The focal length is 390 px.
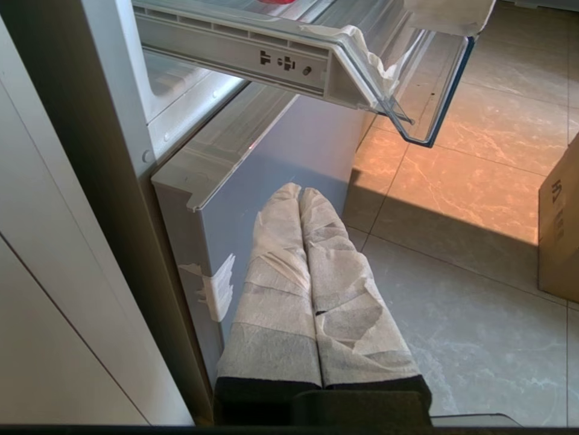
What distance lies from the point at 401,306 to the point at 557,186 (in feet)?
2.324

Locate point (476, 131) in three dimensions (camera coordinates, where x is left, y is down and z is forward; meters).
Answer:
(-0.814, -0.376, 1.789)

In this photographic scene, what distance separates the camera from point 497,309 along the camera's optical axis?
3.918ft

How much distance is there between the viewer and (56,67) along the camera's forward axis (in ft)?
0.862

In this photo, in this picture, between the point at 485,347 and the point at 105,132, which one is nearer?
the point at 105,132

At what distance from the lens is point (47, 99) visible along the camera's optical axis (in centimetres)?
28.6

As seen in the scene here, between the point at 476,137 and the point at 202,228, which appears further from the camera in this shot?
the point at 476,137

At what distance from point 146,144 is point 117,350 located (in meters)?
0.252

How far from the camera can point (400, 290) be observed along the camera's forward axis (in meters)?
1.218

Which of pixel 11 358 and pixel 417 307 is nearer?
pixel 11 358

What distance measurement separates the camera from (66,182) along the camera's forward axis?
0.942 ft

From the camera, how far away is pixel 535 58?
227.8cm

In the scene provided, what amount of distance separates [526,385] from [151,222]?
3.578 ft

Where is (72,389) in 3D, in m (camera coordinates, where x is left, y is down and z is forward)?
(0.219, 0.173, 0.378)

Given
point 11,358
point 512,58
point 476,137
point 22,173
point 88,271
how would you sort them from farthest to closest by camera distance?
point 512,58, point 476,137, point 88,271, point 11,358, point 22,173

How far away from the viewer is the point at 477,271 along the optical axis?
4.205ft

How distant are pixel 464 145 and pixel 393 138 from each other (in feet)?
0.972

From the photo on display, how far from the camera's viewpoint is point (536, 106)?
1948 millimetres

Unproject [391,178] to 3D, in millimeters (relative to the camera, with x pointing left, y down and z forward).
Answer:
(-385, -149, 1554)

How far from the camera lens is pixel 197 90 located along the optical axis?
0.377 meters

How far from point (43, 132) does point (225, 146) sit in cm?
15.6

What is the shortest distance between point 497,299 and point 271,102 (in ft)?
3.547

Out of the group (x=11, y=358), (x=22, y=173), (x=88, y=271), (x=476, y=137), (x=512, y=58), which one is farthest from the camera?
(x=512, y=58)
